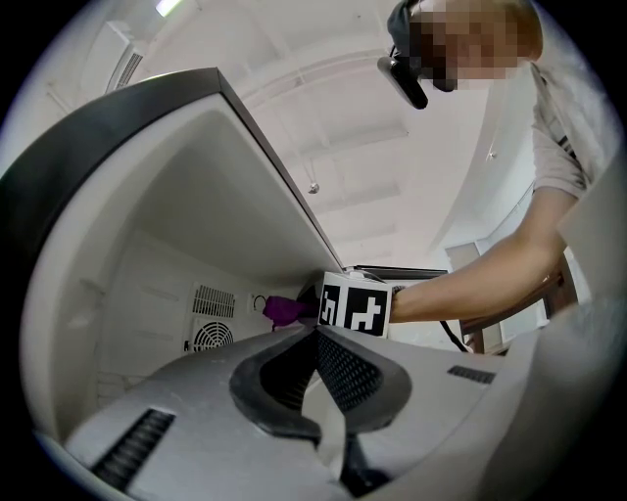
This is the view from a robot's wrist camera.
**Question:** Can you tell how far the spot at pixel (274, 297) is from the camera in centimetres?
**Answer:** The spot at pixel (274, 297) appears at a camera distance of 28.9 centimetres.

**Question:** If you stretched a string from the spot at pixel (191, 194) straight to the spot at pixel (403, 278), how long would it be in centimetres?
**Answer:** The distance of the spot at pixel (191, 194) from the spot at pixel (403, 278) is about 46.2 centimetres.

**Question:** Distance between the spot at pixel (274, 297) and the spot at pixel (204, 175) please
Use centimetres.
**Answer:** Measured point to point, the spot at pixel (274, 297) and the spot at pixel (204, 175) are 24.9 centimetres apart.

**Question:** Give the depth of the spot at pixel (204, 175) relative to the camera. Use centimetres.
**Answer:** Judging by eye, the spot at pixel (204, 175) is 9.7 centimetres from the camera.

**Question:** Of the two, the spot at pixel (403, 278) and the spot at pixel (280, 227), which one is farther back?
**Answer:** Checking the spot at pixel (403, 278) against the spot at pixel (280, 227), the farther from the camera turns out to be the spot at pixel (403, 278).

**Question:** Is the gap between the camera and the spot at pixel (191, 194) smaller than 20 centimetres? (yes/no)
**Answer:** Yes.

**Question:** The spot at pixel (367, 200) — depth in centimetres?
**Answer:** From the lens, the spot at pixel (367, 200) is about 284.7 centimetres away.

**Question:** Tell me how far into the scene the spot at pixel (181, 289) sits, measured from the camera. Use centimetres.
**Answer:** Looking through the camera, the spot at pixel (181, 289) is about 18.5 centimetres away.

